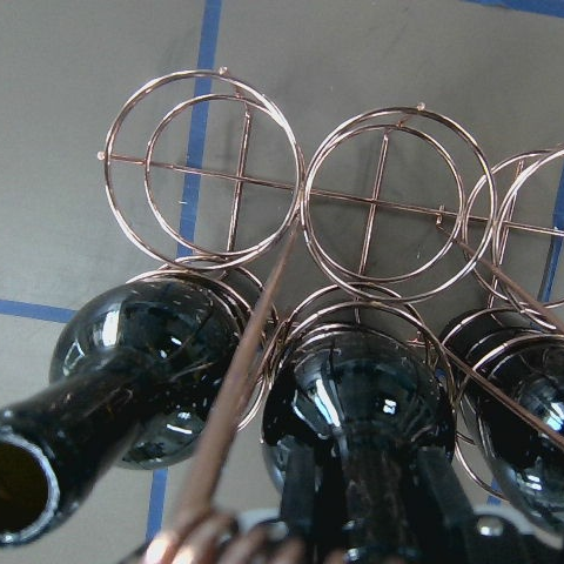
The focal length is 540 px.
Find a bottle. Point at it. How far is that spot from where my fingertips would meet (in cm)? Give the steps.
Where the fingertips would meet: at (367, 482), depth ≈ 16.0 cm
Bottle: at (141, 358), depth ≈ 17.2 cm
Forward = object depth - fingertip depth = 17.2 - 16.0 = 1.2 cm
Right of the fingertips ≈ -7.1 cm
Down from the fingertips ≈ -3.4 cm
Distance = sqrt(forward^2 + right^2 + down^2) = sqrt(1.2^2 + (-7.1)^2 + (-3.4)^2) = 8.0 cm
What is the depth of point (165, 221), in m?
0.335
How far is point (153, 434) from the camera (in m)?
0.177
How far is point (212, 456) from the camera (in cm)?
13.8
